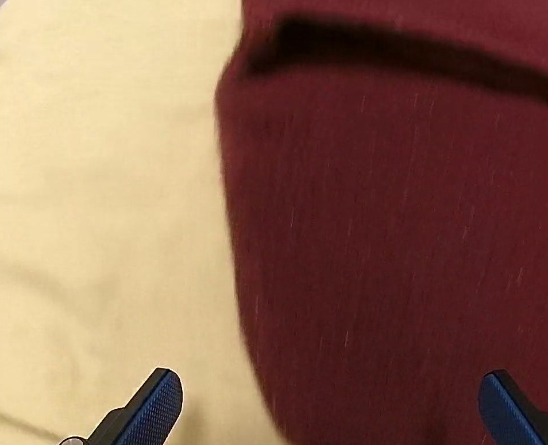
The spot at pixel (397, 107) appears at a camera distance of 0.163 meters.
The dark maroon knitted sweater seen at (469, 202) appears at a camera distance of 0.142 meters.
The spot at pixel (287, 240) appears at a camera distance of 0.143 meters.
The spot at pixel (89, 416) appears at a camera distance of 0.127 meters.
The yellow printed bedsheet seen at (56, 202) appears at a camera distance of 0.172 meters.
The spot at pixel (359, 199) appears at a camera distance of 0.147 meters.
